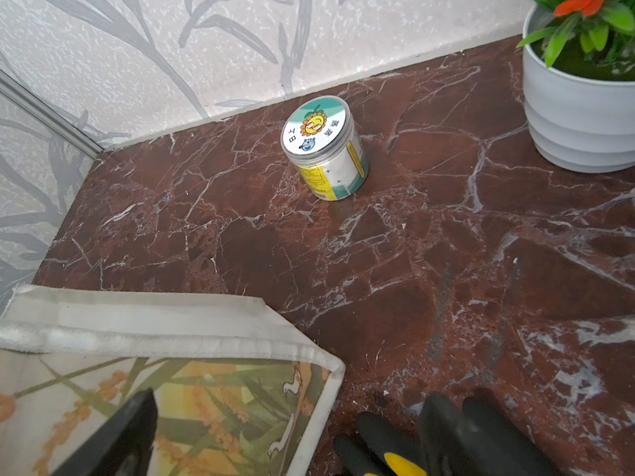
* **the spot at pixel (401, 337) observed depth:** 12.0 inches
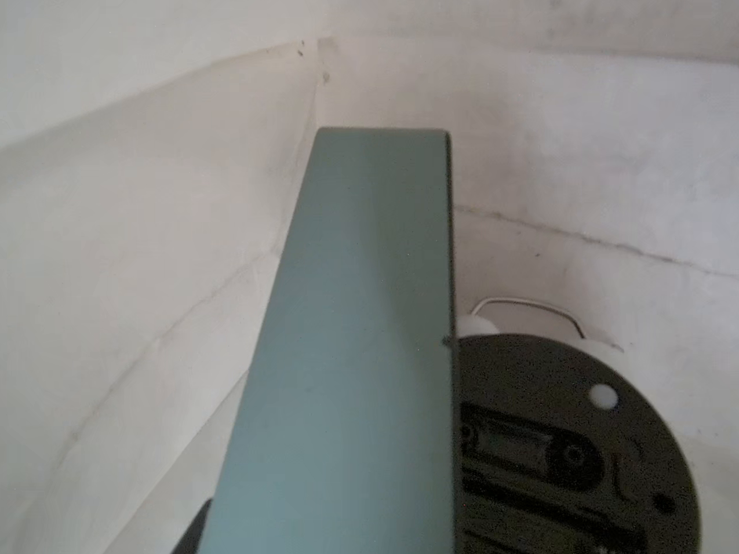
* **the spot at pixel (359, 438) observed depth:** 2.8 inches
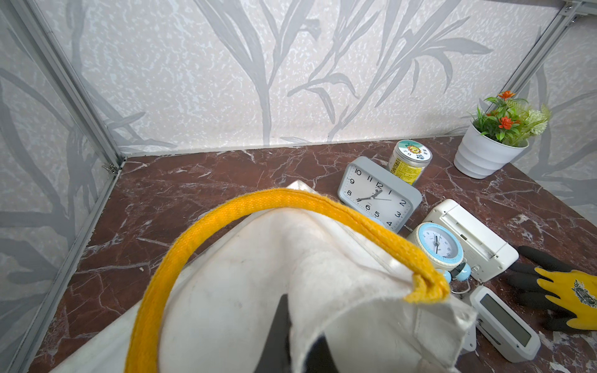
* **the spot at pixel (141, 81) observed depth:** 17.7 inches
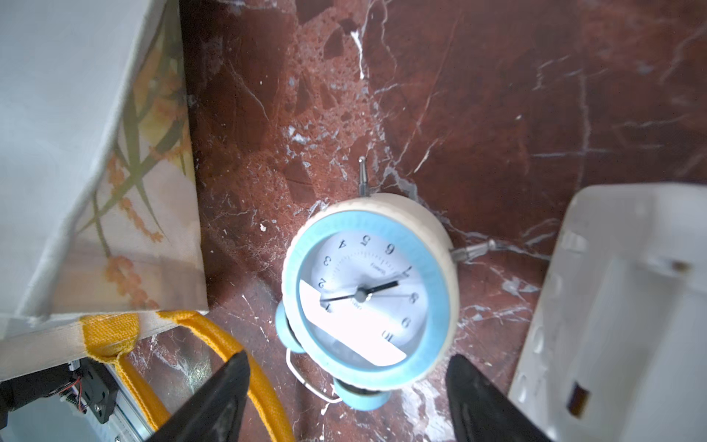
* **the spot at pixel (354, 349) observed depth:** 4.4 inches
